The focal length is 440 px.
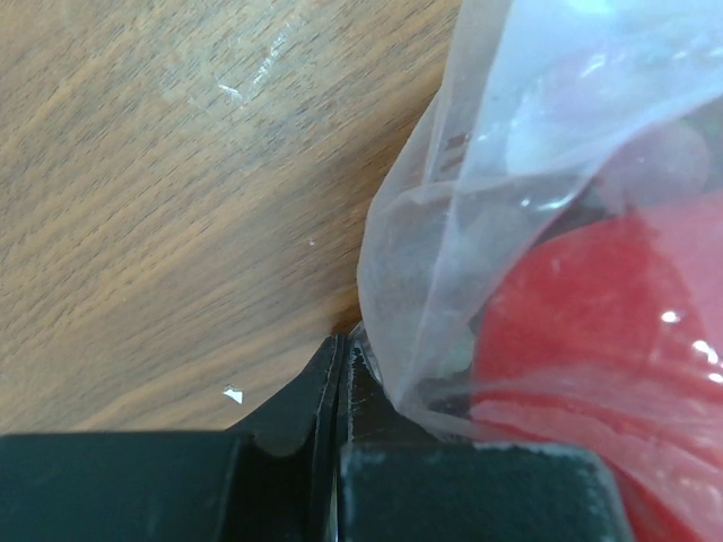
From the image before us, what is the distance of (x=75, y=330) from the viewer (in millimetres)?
156

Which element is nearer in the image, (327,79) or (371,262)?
(327,79)

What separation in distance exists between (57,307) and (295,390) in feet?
0.349

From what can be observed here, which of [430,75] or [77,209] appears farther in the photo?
[77,209]

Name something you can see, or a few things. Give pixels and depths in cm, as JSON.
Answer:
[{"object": "zip-top bag", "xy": [508, 171], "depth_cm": 11.3}]

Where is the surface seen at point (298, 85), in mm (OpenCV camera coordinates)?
(-17, -47, 109)

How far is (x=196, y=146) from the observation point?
0.389ft

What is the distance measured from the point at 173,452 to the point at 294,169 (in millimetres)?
97

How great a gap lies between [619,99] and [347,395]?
0.093m

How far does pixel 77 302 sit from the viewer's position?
0.489 ft

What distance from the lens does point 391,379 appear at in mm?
138

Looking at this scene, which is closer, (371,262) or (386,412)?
(386,412)

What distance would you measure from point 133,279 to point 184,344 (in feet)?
0.095

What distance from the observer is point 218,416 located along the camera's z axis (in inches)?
6.81

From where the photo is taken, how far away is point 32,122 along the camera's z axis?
0.118 m

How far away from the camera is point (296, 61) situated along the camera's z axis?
0.348ft

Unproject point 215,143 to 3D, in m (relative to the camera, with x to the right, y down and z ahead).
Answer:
(-0.041, -0.035, 0.118)

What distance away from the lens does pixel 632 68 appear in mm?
98
